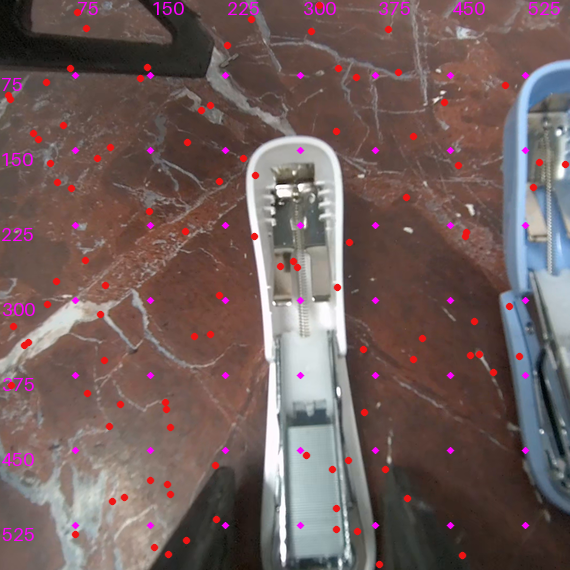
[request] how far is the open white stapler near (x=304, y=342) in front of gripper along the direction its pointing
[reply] 21 millimeters
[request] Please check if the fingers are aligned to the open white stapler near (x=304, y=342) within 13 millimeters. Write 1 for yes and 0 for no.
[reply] 0
